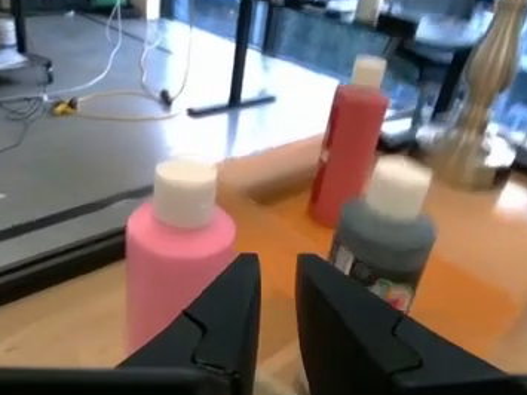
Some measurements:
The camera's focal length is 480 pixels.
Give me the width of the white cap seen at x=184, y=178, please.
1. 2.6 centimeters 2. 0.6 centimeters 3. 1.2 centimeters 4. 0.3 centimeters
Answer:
1
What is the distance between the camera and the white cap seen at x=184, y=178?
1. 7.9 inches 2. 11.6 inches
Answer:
1
